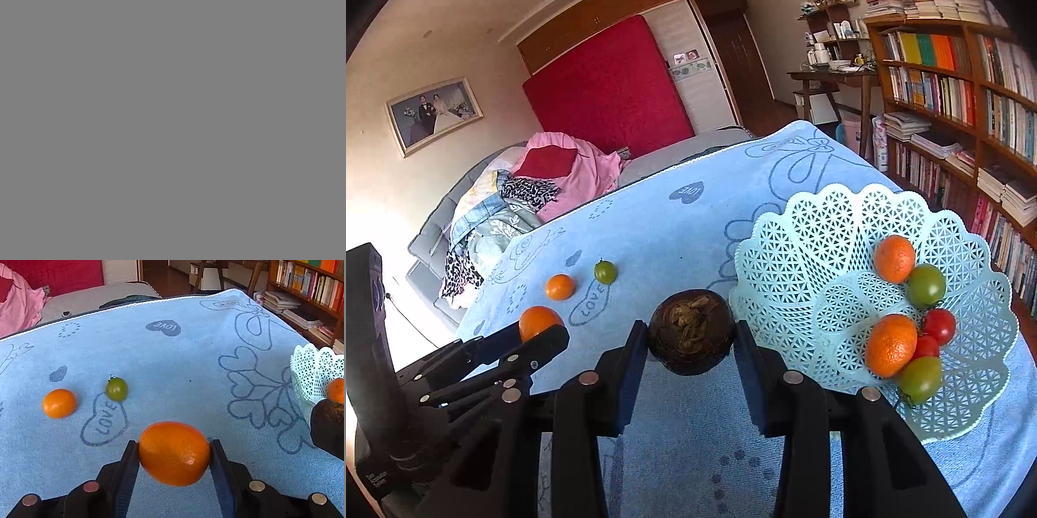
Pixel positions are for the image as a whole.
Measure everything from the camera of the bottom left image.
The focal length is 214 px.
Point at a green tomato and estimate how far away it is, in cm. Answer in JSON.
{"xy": [116, 388], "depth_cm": 25.4}
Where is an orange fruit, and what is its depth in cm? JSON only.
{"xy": [175, 452], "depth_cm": 10.6}
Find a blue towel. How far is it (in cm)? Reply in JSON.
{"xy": [176, 357], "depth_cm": 33.7}
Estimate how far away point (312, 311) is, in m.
1.464
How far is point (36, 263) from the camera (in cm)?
208.7
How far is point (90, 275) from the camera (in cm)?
251.8
